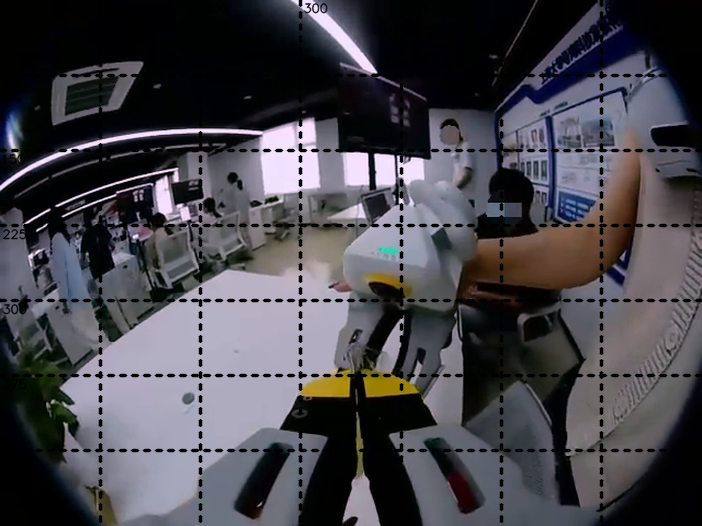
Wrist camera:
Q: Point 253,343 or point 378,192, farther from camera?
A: point 378,192
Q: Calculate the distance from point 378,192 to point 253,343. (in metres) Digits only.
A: 0.809
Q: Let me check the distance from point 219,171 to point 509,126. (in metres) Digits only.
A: 7.064
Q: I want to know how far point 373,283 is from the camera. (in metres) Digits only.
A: 0.133
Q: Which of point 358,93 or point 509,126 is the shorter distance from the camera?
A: point 358,93
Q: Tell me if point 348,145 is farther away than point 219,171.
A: no
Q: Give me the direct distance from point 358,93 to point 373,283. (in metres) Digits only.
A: 0.819
